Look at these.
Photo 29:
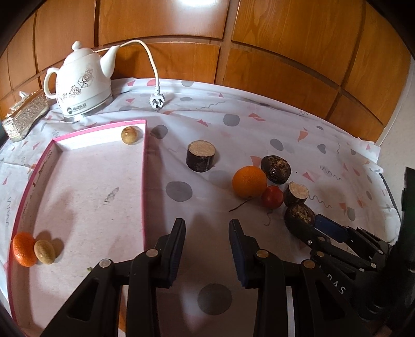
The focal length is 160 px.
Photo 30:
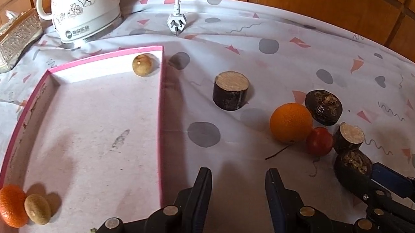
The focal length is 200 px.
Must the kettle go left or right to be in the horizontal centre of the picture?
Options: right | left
right

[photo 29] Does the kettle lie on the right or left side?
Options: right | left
left

